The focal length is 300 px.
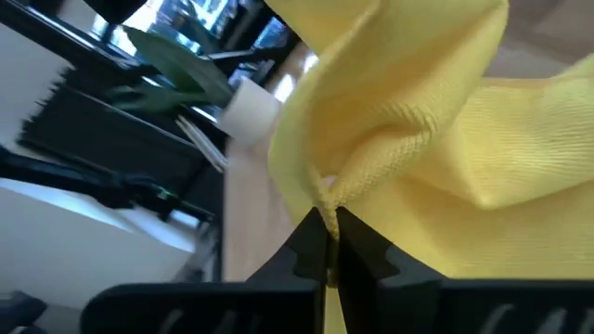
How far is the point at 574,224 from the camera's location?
130 mm

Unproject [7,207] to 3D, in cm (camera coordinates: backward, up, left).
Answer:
(-223.2, -29.3, 219.1)

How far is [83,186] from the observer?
669 millimetres

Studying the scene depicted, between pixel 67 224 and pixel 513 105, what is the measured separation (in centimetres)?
303.4

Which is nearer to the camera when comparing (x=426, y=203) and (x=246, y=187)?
(x=426, y=203)

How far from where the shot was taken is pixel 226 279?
1.171 feet

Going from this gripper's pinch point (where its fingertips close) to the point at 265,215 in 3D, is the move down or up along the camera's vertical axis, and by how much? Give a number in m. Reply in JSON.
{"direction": "down", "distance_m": 0.038}

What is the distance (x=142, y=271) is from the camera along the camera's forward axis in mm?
2817

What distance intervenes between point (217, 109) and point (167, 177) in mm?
369

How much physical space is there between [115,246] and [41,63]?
1519mm

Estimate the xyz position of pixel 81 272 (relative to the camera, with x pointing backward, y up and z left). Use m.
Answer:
(-2.604, -0.911, 1.918)

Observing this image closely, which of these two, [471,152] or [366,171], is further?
[471,152]

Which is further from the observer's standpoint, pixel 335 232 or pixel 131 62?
pixel 131 62

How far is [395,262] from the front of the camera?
0.216ft

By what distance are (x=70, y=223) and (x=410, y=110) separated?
3009mm

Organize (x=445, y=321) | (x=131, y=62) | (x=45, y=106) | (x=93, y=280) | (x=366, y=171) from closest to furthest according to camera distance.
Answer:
(x=445, y=321)
(x=366, y=171)
(x=131, y=62)
(x=45, y=106)
(x=93, y=280)

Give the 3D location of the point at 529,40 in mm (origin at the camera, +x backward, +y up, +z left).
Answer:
(-195, 84, -150)

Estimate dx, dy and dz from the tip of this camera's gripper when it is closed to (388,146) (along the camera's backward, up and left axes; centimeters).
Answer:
(-0.7, 2.7, -2.3)

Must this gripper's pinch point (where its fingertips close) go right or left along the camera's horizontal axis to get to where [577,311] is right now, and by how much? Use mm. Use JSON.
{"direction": "right", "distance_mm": 22}

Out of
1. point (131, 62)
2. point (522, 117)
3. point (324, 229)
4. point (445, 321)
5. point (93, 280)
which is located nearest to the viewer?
point (445, 321)

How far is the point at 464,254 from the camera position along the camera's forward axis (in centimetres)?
15.2

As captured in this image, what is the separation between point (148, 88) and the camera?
1.571 feet

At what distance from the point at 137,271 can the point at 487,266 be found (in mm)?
3229

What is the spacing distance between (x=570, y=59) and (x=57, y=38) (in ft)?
2.252

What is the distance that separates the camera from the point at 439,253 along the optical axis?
0.510 feet

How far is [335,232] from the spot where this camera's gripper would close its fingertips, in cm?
2.2

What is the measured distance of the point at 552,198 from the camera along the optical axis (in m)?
0.139
